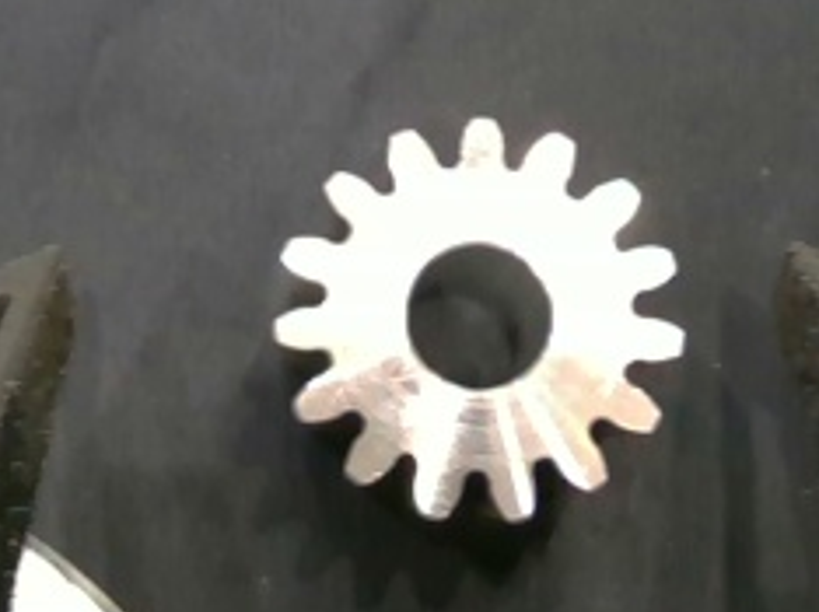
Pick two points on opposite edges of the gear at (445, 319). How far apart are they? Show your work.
Physical span ~ 4.0 cm
Opposite edges: (281, 319), (656, 319)
Span in pixels = 656 - 281 = 375 px
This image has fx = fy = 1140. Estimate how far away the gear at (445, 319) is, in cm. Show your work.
Depth = focal length * physical span / span in pixels = 1140 * 4.0 / 375 = 12.2 cm
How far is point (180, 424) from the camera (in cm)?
14.0
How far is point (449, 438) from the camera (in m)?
0.118
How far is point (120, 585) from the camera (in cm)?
13.8
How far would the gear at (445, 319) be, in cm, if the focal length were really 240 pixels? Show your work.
Depth = focal length * physical span / span in pixels = 240 * 4.0 / 375 = 2.6 cm
